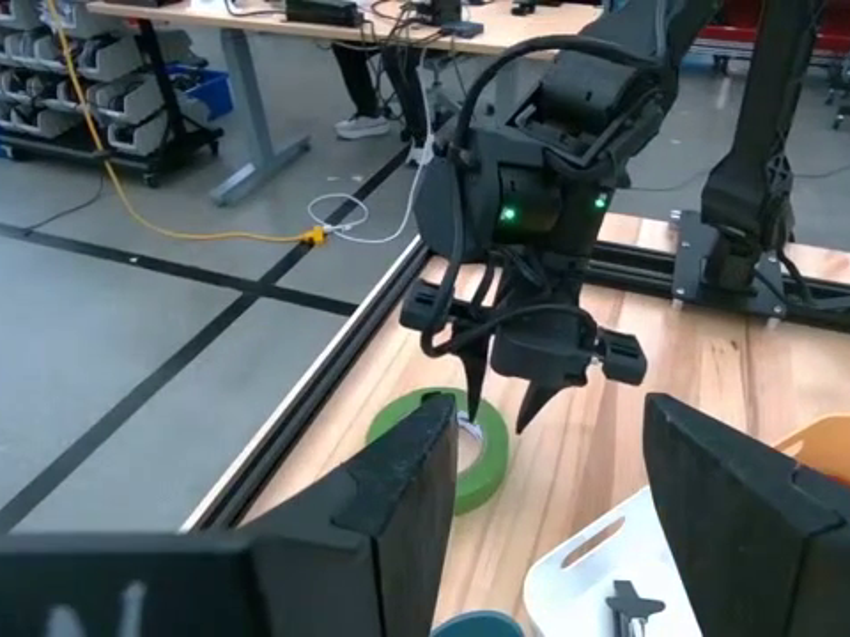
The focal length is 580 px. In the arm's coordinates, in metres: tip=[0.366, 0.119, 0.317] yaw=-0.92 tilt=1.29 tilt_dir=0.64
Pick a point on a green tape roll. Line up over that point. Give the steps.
Green tape roll: pixel (480, 480)
Spot straight below the gripper: below the picture
Offset right in the picture ≈ -0.023 m
Offset up in the picture ≈ 0.217 m
Picture right, in the arm's axes = (cos(yaw), sin(yaw)) = (cos(-0.92), sin(-0.92)) = (0.606, -0.796)
Picture up, in the arm's axes = (-sin(yaw), cos(yaw)) = (0.796, 0.606)
Move = offset right * picture right + offset up * picture up = -0.023 * (0.606, -0.796) + 0.217 * (0.796, 0.606) = (0.159, 0.150) m
Goal = tip + move = (0.366, 0.119) + (0.159, 0.150) = (0.525, 0.269) m
Distance to move = sqrt(0.159^2 + 0.150^2) = 0.219 m
Lined up before moving (within 0.02 m)? 0.219 >= 0.02, so no
